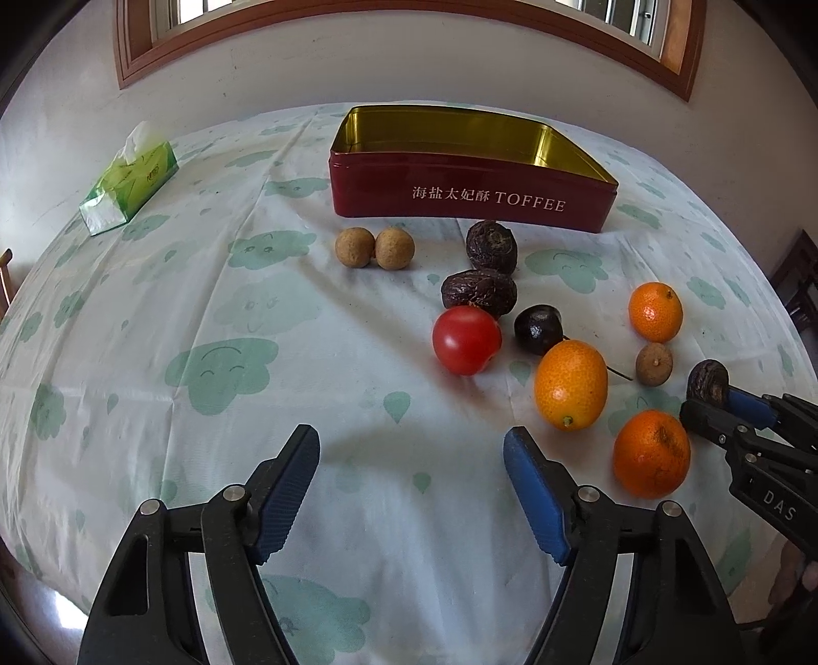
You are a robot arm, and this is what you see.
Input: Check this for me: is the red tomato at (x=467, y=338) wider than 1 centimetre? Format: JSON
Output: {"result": true}
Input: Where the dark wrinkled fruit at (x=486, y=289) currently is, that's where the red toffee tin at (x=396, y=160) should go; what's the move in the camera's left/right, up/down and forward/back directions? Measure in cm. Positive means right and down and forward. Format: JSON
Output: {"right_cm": 4.5, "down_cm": 9.7, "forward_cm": -4.1}
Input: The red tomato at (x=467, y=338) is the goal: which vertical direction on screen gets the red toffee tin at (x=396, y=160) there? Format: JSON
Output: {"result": "down"}
